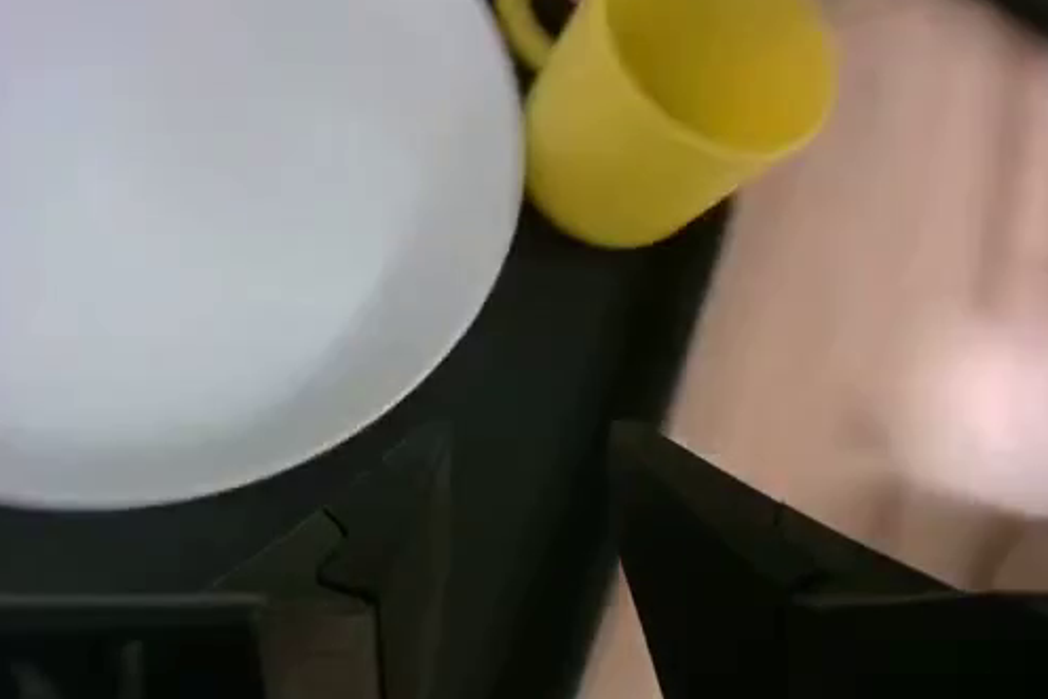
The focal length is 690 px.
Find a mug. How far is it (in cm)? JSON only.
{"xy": [683, 91], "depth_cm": 25.8}
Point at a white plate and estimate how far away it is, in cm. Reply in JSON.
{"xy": [167, 163], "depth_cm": 24.4}
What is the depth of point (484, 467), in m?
0.250
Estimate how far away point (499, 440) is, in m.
0.254
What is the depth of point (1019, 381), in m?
0.335
